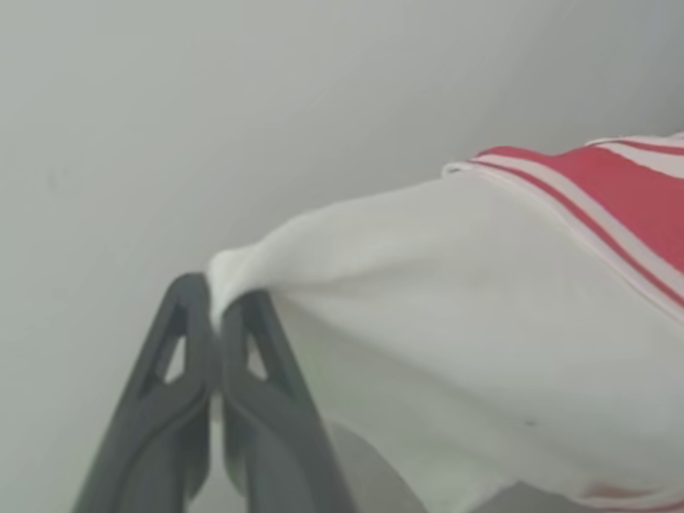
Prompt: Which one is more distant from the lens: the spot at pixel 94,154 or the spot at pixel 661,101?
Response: The spot at pixel 661,101

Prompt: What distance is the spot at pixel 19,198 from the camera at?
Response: 42.6 cm

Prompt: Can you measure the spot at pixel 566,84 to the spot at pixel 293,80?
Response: 25.7 cm

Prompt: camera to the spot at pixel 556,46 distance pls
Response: 58.5 cm

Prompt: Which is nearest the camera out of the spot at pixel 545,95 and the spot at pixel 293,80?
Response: The spot at pixel 293,80

